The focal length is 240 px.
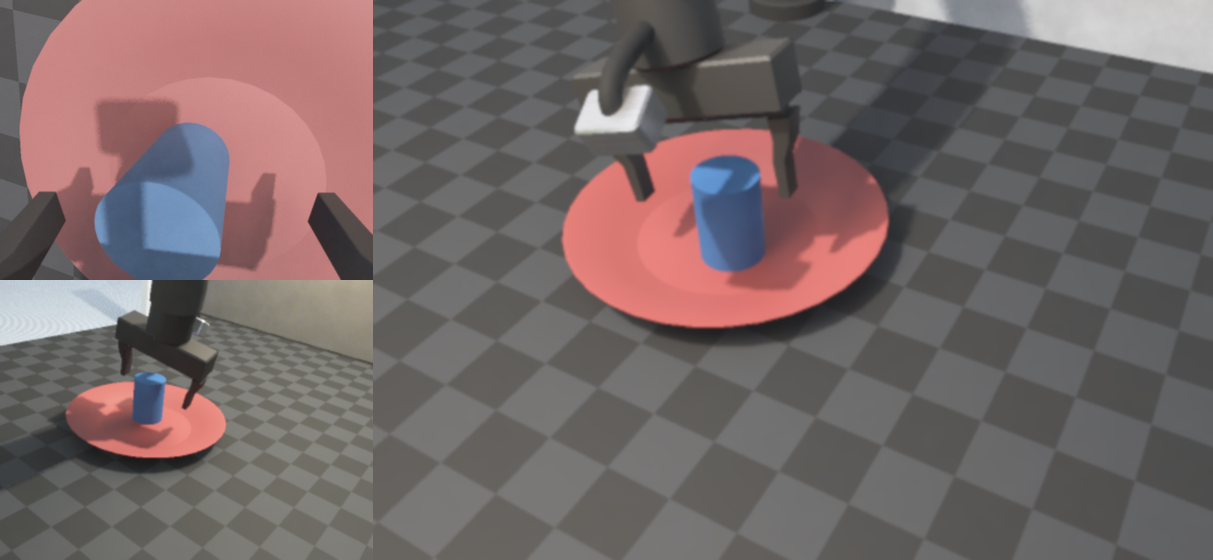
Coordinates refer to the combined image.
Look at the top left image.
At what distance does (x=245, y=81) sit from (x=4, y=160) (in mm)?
194

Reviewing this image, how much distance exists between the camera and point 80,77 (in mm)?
132

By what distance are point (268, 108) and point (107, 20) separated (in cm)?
9.3

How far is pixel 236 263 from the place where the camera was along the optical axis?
0.171 meters

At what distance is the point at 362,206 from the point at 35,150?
0.644 feet

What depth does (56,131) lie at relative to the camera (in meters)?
0.148

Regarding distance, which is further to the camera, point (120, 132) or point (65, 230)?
point (65, 230)

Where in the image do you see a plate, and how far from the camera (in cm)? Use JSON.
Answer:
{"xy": [223, 81], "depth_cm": 12.8}

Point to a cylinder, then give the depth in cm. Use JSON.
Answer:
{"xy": [168, 207], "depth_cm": 8.0}

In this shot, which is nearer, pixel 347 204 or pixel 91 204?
pixel 347 204

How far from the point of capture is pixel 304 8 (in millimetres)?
96

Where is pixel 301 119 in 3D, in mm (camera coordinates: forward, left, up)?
(126, -61, 11)

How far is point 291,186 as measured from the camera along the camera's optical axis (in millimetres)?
141

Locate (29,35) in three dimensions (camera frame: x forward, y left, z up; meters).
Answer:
(0.146, 0.097, 0.065)

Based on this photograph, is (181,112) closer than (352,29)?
No

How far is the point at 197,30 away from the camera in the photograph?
113 mm

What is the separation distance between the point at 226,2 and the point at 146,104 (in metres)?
0.068

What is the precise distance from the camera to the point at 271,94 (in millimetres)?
125

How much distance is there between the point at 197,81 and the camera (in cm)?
13.0
